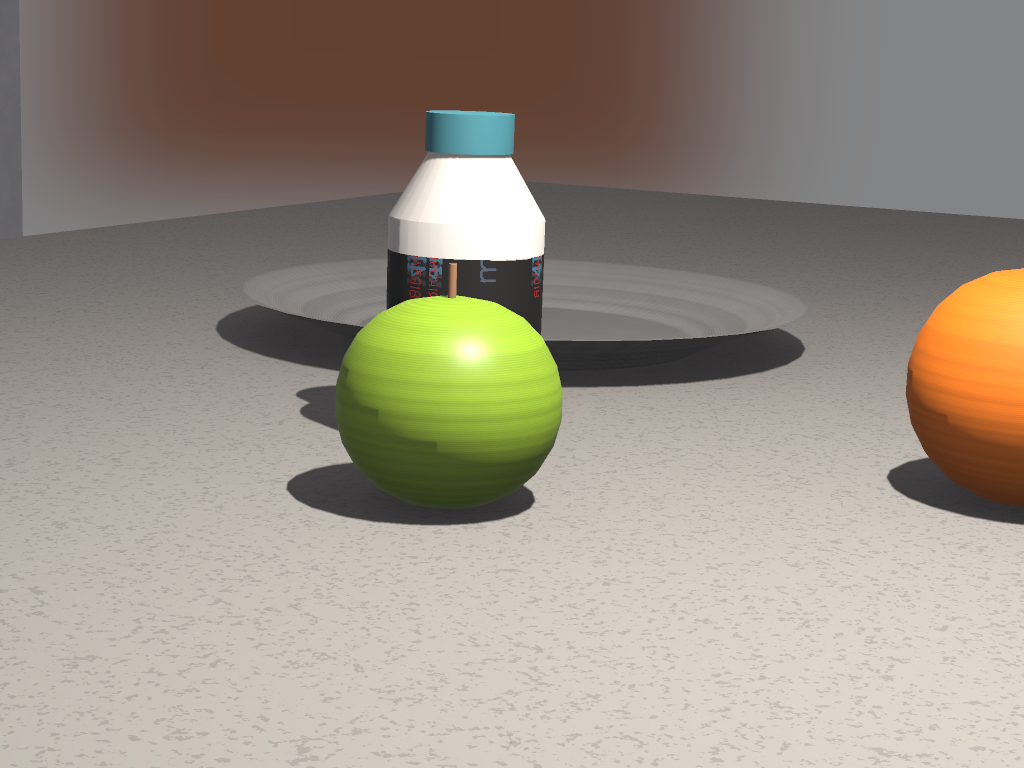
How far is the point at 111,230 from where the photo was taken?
4.028 ft

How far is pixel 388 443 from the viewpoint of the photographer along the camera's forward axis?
0.513 meters

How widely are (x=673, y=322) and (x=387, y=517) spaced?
37.8 cm

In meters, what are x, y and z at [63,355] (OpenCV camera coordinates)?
(-0.191, -0.012, 0.764)

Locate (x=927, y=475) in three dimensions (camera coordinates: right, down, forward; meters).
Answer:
(0.140, 0.031, 0.604)

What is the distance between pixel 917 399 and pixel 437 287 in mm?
158

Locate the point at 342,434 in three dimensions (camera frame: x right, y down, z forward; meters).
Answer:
(-0.050, 0.015, 0.531)

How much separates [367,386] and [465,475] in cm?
3.8

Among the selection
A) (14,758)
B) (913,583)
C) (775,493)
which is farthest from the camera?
(775,493)

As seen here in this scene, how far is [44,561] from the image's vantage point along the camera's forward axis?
18.59 inches

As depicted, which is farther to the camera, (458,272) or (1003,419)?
(458,272)

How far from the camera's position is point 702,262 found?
3.840ft

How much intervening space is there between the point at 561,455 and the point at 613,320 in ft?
0.923

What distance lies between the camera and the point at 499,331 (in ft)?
1.701

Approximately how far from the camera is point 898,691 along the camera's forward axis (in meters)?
0.400

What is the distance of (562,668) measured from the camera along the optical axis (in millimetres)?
406

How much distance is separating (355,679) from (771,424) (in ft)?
1.036

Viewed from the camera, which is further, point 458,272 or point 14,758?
point 458,272

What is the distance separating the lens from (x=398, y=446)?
0.512m

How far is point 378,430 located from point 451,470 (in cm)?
2.4

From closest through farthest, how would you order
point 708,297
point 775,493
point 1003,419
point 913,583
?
point 913,583, point 1003,419, point 775,493, point 708,297

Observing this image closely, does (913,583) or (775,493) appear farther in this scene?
(775,493)

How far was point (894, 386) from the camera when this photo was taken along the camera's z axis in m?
0.763
